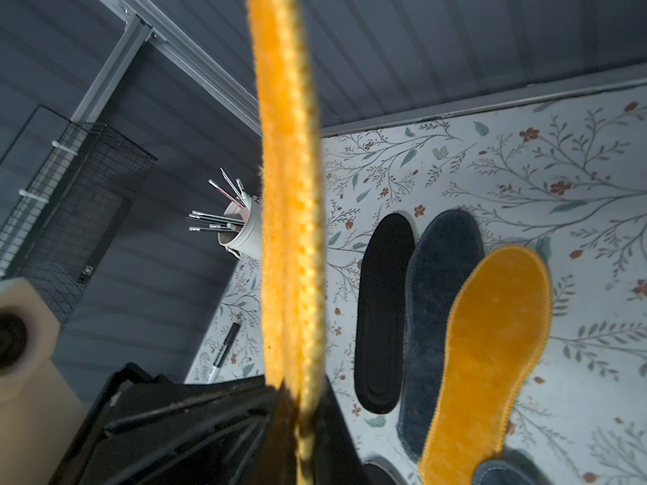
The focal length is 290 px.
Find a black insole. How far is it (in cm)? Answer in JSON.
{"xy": [381, 300], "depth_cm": 37.3}
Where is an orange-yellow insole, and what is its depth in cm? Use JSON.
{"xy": [497, 335], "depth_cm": 27.0}
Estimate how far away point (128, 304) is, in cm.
60.7
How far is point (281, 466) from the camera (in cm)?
6.1
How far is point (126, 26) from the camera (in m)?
0.534
